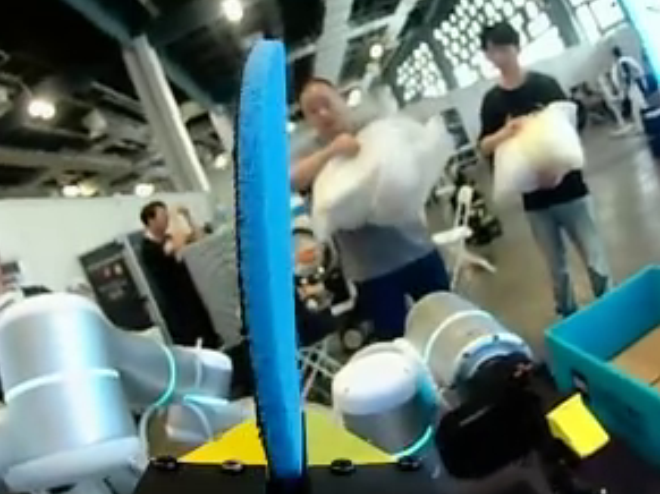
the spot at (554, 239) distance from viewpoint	2.34 m
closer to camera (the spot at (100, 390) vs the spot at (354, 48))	The spot at (100, 390)
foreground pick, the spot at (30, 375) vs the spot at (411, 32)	The spot at (30, 375)
